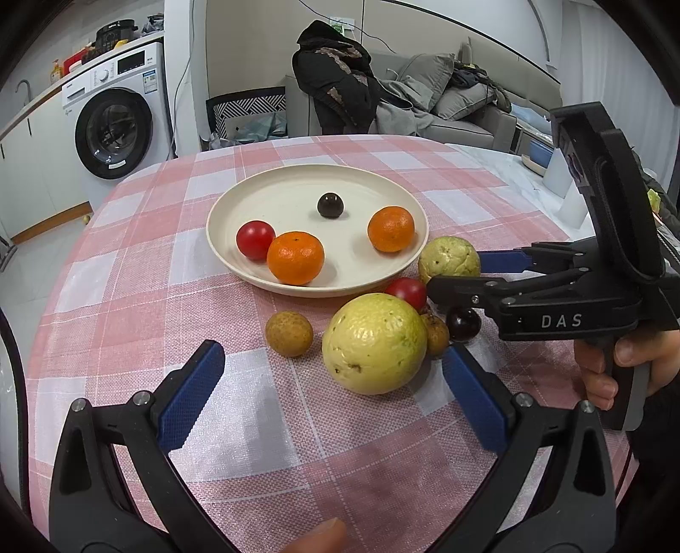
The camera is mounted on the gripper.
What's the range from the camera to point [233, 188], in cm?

Roughly 25 cm from the viewpoint.

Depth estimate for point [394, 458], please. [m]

It's roughly 0.11 m from the lens.

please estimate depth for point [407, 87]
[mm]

Estimated at 1105 mm.

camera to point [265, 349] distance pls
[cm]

I'd say 15 cm.

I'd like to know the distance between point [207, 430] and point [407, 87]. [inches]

My estimate is 59 in.

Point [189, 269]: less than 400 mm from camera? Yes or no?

yes

